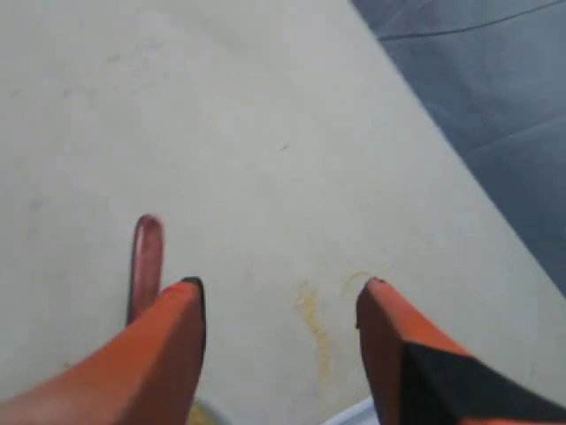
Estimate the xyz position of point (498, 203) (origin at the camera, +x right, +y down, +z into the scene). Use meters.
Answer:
(0.379, 0.018, 0.769)

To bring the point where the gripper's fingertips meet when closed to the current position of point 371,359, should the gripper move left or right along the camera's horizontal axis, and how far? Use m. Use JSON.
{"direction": "right", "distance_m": 0.021}

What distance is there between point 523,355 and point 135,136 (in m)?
0.544

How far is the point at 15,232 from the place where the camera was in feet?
0.761

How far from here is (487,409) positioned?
6.4 centimetres

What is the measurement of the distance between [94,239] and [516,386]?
23.7cm

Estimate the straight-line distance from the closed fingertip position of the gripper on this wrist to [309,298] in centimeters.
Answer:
24.1

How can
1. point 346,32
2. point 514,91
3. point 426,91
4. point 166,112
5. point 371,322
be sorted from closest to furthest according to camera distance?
point 371,322 < point 166,112 < point 346,32 < point 514,91 < point 426,91

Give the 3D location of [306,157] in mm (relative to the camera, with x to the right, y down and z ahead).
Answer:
(22, -33, 398)

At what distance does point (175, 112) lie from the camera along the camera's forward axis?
31.7cm

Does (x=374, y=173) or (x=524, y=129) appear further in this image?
(x=524, y=129)

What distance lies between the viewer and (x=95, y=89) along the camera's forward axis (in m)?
0.282

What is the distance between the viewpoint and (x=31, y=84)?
257 millimetres

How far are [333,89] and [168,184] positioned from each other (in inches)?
8.98

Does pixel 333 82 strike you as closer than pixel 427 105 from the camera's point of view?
Yes

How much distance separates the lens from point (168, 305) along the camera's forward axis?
0.097 meters

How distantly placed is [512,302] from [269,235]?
16.17 inches

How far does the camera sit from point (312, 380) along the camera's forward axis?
0.333 metres

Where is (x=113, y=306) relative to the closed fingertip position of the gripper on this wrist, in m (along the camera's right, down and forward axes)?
(-0.099, 0.034, 0.134)

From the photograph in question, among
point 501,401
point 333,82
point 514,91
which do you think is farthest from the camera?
point 514,91

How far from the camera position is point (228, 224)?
32.1cm

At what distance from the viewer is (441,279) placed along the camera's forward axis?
19.28 inches

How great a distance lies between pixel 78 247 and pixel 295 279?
0.544 ft

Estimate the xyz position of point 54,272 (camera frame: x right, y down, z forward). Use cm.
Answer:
(-12.3, 4.3, 23.9)

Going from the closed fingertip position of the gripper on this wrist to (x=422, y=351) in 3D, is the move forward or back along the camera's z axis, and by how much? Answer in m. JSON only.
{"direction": "back", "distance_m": 0.038}

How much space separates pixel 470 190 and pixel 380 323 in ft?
1.798
